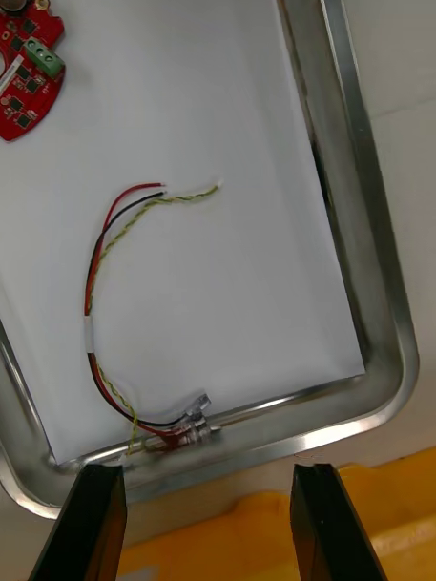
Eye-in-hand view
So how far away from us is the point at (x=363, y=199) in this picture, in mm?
204 mm

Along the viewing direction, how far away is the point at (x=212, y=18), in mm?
207 mm

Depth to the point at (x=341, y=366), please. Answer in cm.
24.9 cm

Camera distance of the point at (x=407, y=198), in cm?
23.7 cm

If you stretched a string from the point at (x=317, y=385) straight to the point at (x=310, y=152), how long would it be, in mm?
148 mm

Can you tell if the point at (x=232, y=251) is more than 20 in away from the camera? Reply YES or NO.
NO

